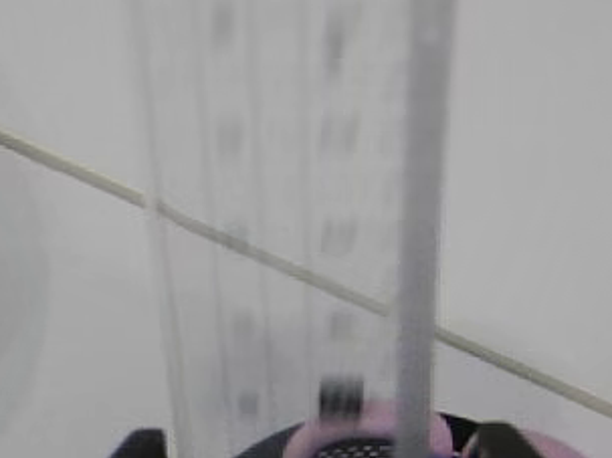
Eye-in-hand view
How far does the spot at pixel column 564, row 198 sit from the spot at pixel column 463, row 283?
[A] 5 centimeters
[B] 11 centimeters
A
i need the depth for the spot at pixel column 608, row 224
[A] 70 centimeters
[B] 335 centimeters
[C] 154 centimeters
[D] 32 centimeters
D
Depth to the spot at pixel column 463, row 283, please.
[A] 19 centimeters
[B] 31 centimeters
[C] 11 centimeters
B
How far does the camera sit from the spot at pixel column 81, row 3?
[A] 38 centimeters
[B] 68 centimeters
A
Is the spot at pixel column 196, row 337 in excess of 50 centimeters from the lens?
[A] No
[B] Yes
A
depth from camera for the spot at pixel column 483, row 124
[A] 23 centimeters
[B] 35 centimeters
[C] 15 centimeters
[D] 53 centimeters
B
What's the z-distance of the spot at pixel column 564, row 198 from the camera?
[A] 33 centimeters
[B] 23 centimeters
A
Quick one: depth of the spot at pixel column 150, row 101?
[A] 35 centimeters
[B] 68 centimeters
A
